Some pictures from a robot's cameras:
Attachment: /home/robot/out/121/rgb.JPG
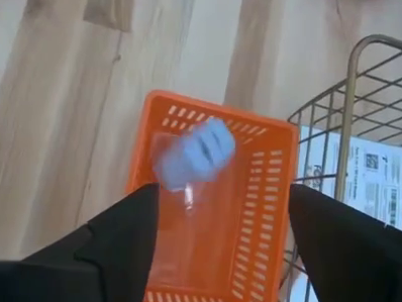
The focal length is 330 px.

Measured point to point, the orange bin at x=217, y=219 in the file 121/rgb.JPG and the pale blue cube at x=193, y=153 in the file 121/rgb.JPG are 3.0 inches apart.
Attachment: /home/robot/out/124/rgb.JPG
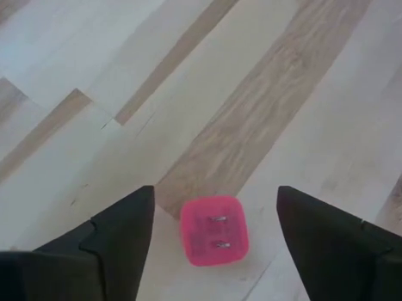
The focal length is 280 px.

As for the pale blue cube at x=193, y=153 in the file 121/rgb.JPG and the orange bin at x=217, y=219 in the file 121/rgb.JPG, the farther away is the orange bin.
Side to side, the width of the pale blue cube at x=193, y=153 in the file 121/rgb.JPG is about 1.5 inches.
